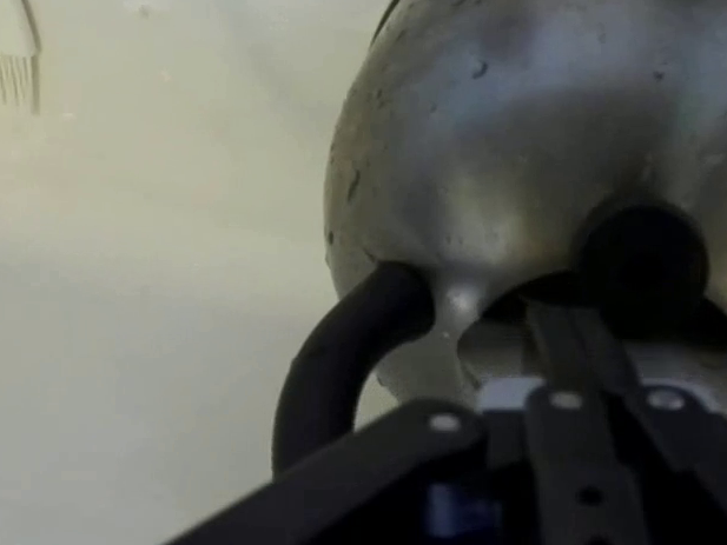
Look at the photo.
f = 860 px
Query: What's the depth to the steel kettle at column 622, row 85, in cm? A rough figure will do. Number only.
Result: 20
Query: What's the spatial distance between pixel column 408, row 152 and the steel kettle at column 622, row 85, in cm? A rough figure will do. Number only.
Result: 6
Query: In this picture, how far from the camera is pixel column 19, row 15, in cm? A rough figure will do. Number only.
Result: 34
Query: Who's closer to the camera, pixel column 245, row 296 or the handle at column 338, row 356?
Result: handle at column 338, row 356
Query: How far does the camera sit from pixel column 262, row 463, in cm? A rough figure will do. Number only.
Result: 36
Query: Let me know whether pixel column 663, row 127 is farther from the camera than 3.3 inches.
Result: Yes
